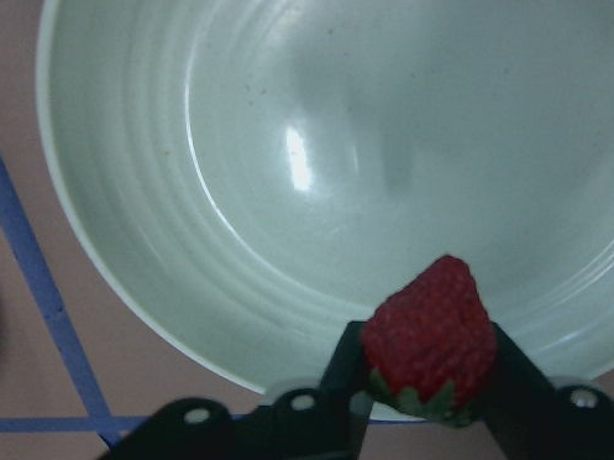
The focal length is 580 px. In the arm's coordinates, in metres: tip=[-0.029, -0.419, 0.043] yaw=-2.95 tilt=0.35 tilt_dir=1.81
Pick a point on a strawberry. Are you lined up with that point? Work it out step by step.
Strawberry: at (429, 339)
Where the gripper would land: (416, 265)
Gap right in the picture ≈ -0.001 m
Gap up in the picture ≈ 0.027 m, after correcting for the viewing angle (in raw pixels, the point is below the landing spot)
Picture right, in the arm's axes = (cos(yaw), sin(yaw)) = (cos(-2.95), sin(-2.95)) = (-0.982, -0.190)
Picture up, in the arm's axes = (-sin(yaw), cos(yaw)) = (0.190, -0.982)
Move = gap right × picture right + gap up × picture up = -0.001 × (-0.982, -0.190) + 0.027 × (0.190, -0.982) = (0.006, -0.026) m
Target = tip + move = (-0.029, -0.419) + (0.006, -0.026) = (-0.023, -0.445) m
Distance to move = √(0.006² + (-0.026)²) = 0.027 m
Lined up (within 0.02 m)? 0.027 ≥ 0.02, so no
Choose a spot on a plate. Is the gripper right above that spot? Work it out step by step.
Plate: at (292, 110)
Where the gripper would land: (416, 265)
Gap right in the picture ≈ -0.036 m
Gap up in the picture ≈ 0.056 m
Picture right, in the arm's axes = (cos(yaw), sin(yaw)) = (cos(-2.95), sin(-2.95)) = (-0.982, -0.190)
Picture up, in the arm's axes = (-sin(yaw), cos(yaw)) = (0.190, -0.982)
Move = gap right × picture right + gap up × picture up = -0.036 × (-0.982, -0.190) + 0.056 × (0.190, -0.982) = (0.046, -0.048) m
Target = tip + move = (-0.029, -0.419) + (0.046, -0.048) = (0.017, -0.467) m
Distance to move = √(0.046² + (-0.048)²) = 0.066 m
Lined up (within 0.02 m)? 0.066 ≥ 0.02, so no
